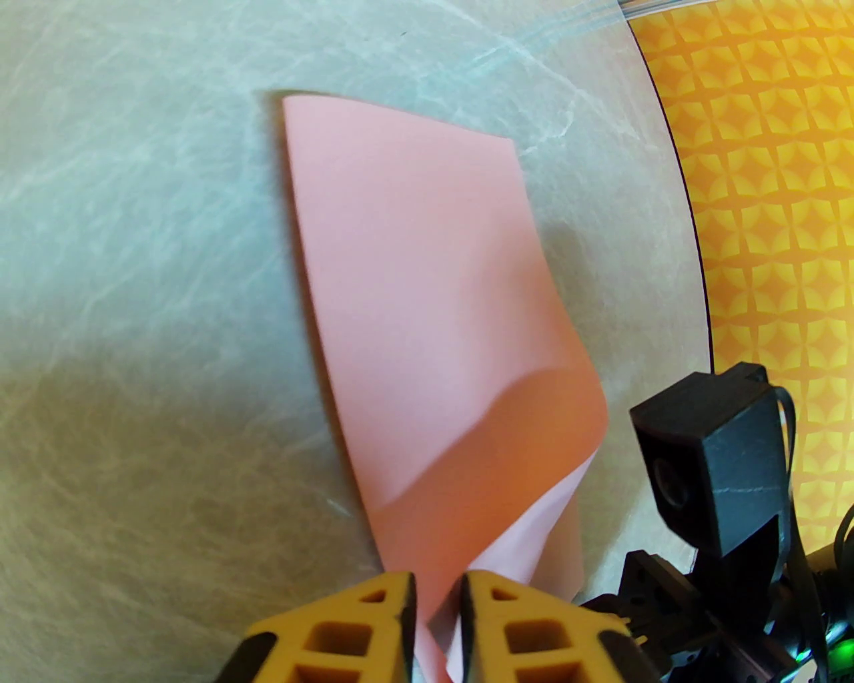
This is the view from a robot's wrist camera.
end effector aim correction toward the paper at <413, 265>:
right: 0.4 centimetres and up: 5.3 centimetres
